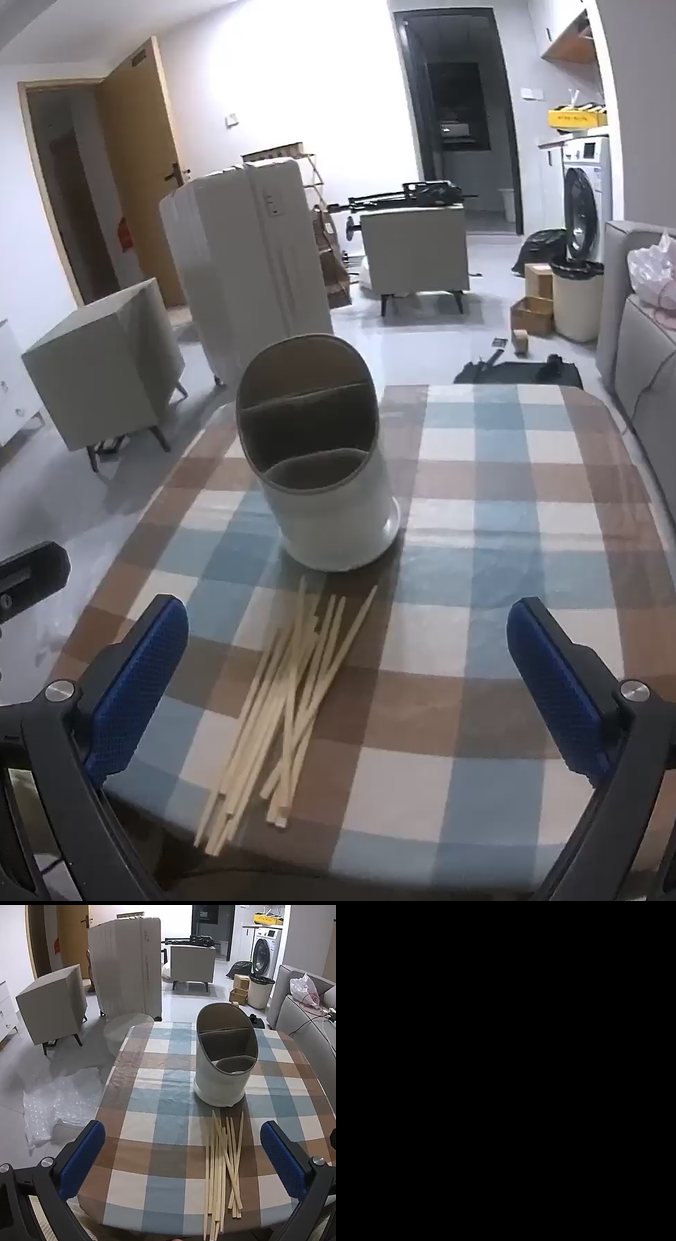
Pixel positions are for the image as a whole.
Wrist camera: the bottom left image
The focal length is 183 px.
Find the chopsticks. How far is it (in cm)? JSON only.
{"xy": [222, 1168], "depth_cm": 27.1}
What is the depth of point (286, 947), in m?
1.142
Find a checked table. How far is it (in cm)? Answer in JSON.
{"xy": [153, 1060], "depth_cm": 46.0}
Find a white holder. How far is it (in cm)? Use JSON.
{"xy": [222, 1077], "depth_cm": 29.7}
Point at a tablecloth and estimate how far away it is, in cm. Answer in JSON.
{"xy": [153, 1077], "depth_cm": 41.8}
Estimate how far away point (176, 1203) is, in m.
0.232
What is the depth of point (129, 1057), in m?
0.465
